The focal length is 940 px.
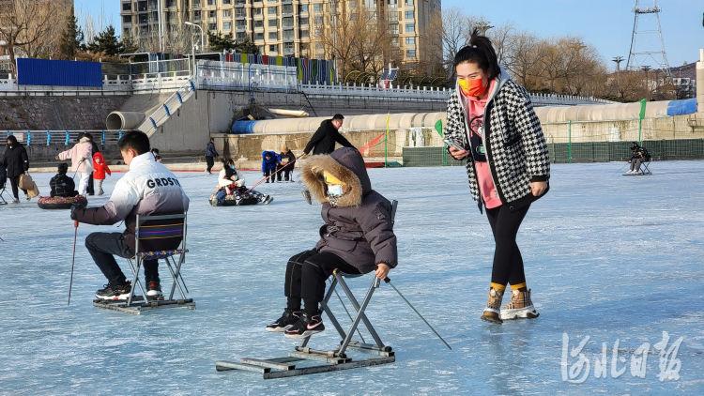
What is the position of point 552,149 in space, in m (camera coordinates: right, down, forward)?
(7.14, -1.72, 33.59)

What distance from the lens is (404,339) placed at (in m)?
5.09

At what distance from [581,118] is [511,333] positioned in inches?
1352

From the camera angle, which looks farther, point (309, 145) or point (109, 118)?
point (109, 118)

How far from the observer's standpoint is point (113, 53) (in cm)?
7194

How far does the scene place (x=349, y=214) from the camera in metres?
4.42

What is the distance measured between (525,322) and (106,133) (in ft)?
148

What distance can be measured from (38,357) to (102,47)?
69478mm

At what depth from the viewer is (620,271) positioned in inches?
287

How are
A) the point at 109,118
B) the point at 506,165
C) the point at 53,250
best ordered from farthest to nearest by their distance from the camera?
the point at 109,118, the point at 53,250, the point at 506,165

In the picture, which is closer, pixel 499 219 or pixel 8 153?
pixel 499 219

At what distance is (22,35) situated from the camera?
6769cm

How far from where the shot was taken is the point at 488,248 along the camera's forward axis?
30.0 feet

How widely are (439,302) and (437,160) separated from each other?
28.5m

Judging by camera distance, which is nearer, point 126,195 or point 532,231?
point 126,195

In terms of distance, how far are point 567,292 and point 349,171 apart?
8.66ft

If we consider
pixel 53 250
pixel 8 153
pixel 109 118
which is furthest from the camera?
pixel 109 118

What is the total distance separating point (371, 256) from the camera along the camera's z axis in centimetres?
445

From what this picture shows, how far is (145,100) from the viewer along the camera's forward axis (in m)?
54.1

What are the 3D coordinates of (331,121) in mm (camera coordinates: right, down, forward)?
(-270, -1024, 12617)

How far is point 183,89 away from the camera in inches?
2064

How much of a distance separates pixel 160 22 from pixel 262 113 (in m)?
24.3

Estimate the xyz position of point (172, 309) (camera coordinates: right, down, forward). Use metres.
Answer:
(-1.19, 0.74, 6.24)
